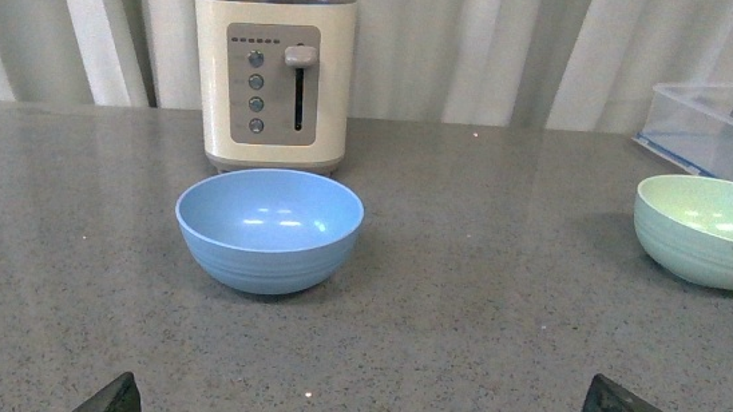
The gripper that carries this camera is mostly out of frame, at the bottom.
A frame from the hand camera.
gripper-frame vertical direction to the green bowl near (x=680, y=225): Down.
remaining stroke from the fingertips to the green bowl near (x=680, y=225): 280 mm.
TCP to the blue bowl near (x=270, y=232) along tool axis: 321 mm.
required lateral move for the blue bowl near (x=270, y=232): Left.
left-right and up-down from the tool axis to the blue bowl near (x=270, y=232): Left 38 mm, down 115 mm.
